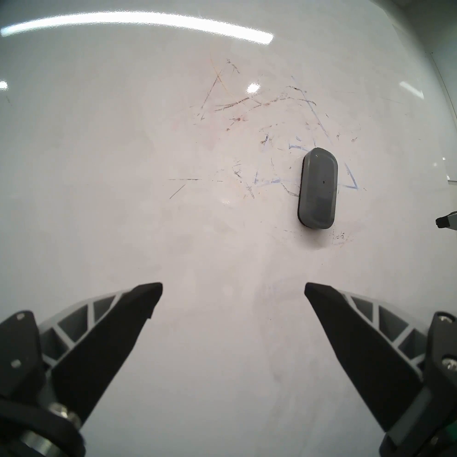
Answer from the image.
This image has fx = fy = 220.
### Okay, and how long is the eraser? Roughly is fine. Reply in plain English.
That's around 13 centimeters.

